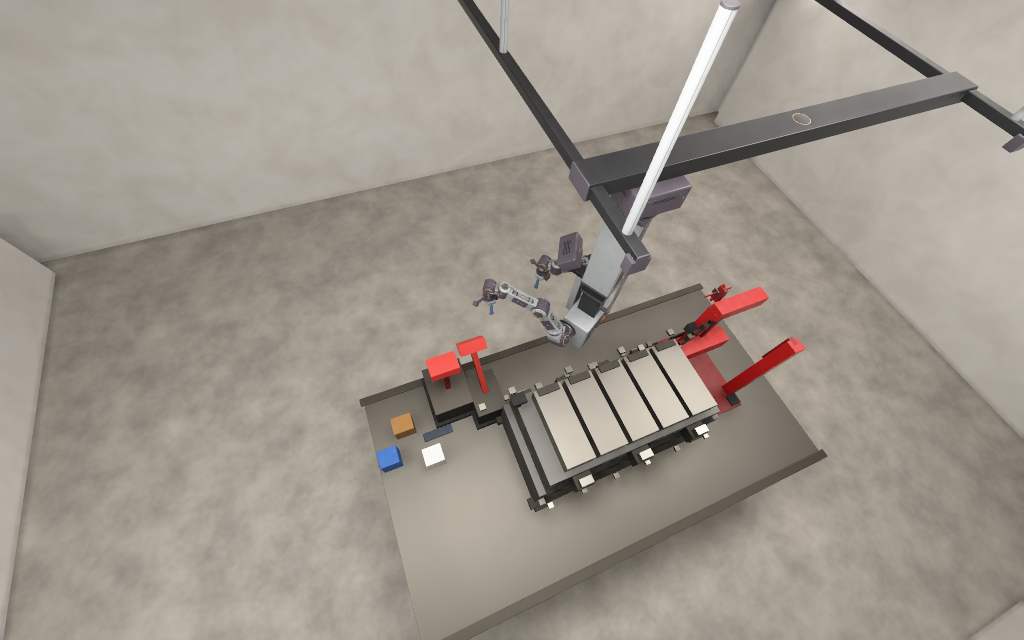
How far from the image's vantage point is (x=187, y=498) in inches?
116.70

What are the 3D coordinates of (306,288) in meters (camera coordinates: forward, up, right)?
(3.891, 0.301, -1.964)

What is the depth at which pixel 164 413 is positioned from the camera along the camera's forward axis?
3247 millimetres

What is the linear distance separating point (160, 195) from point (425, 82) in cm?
266.2

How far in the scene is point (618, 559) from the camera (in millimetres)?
2229

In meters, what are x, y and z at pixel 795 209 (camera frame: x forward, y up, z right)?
(4.828, 1.310, 3.362)

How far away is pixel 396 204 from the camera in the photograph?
14.712 ft

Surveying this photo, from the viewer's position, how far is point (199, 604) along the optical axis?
2669 mm

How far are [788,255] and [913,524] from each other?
2.64 m

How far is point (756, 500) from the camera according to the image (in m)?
3.20

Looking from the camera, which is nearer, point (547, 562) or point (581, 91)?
point (547, 562)

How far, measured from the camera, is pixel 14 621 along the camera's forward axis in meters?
2.57

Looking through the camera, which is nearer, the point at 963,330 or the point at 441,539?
the point at 441,539

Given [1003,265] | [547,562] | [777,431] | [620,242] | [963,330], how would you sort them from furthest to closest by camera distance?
[963,330]
[1003,265]
[777,431]
[547,562]
[620,242]

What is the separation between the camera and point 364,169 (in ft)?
14.24

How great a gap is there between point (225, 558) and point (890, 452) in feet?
17.21

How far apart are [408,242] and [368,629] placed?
3241 millimetres

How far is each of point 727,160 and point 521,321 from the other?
101.12 inches

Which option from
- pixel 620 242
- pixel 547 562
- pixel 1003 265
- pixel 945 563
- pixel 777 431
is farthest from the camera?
pixel 1003 265

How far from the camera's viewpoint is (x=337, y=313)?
3.78 meters

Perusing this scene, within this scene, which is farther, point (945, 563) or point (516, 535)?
point (945, 563)

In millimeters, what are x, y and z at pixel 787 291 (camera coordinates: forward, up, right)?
(4223, 296, 2858)

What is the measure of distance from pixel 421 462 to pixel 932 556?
3.89m
